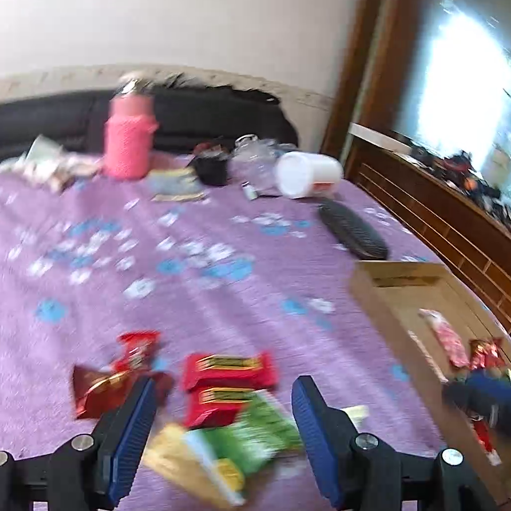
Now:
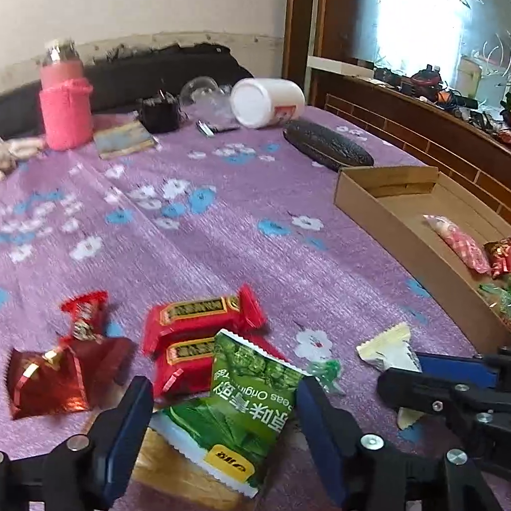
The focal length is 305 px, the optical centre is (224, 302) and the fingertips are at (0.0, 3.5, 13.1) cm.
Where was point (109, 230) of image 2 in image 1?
[160, 277]
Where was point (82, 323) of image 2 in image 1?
[136, 354]
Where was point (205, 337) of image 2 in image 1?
[231, 387]
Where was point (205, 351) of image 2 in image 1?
[230, 398]
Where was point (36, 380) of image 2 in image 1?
[99, 393]
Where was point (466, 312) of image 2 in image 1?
[434, 398]
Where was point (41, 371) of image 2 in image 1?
[107, 388]
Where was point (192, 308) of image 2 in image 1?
[223, 361]
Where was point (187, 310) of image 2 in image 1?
[219, 362]
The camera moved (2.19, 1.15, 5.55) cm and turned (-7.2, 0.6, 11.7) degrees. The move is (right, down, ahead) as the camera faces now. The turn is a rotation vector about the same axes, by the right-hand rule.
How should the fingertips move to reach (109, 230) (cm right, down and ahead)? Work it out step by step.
Match in image 1: (160, 277)
Lens distortion: too large to triangulate
Estimated depth ≈ 23.4 cm
Right of the camera ≈ -9.5 cm
Down from the camera ≈ -5.9 cm
From the fingertips = (right, down, depth) − fingertips = (-9.5, -5.9, 23.4) − (0.0, 3.5, 13.1) = (-9.5, -9.4, 10.3) cm
Would the fingertips close on that exact spot? no
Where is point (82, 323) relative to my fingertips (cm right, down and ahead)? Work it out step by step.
Match in image 1: (136, 354)
Lens distortion: too large to triangulate
Estimated depth ≈ 15.9 cm
Right of the camera ≈ -8.1 cm
Down from the camera ≈ 1.2 cm
From the fingertips = (right, down, depth) − fingertips = (-8.1, 1.2, 15.9) − (0.0, 3.5, 13.1) = (-8.1, -2.3, 2.8) cm
Would the fingertips close on that exact spot? no
